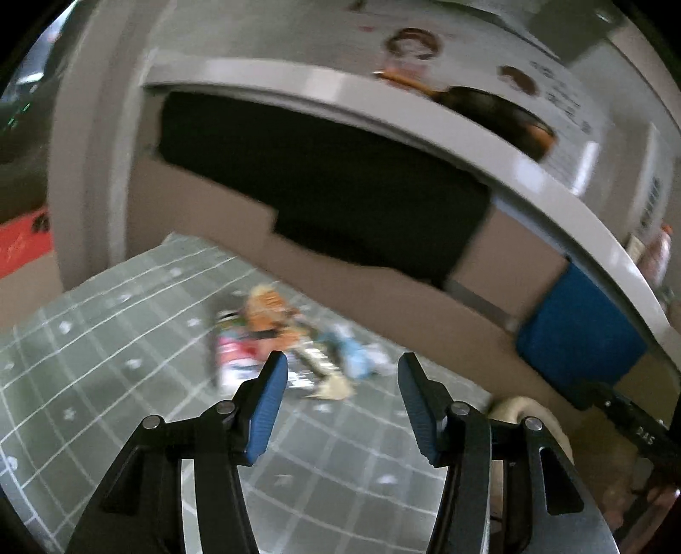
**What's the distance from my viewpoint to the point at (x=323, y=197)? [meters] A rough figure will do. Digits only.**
0.36

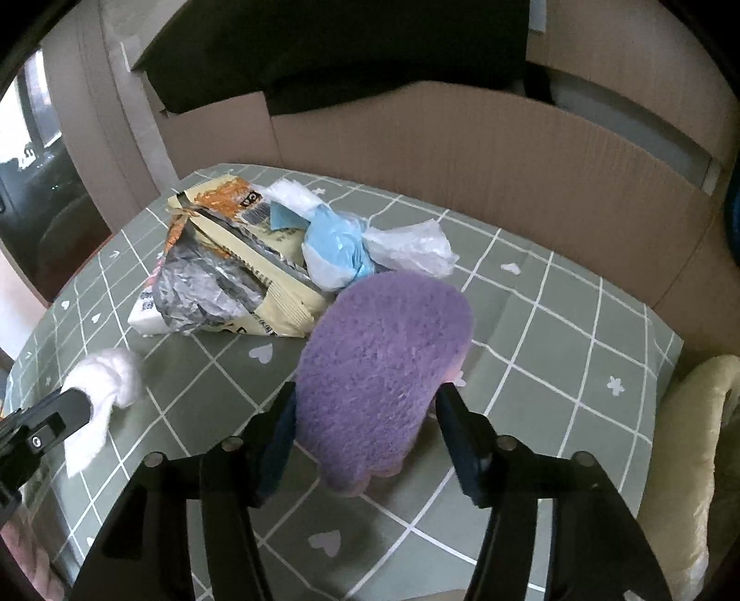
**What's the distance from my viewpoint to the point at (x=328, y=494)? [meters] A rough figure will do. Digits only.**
0.11

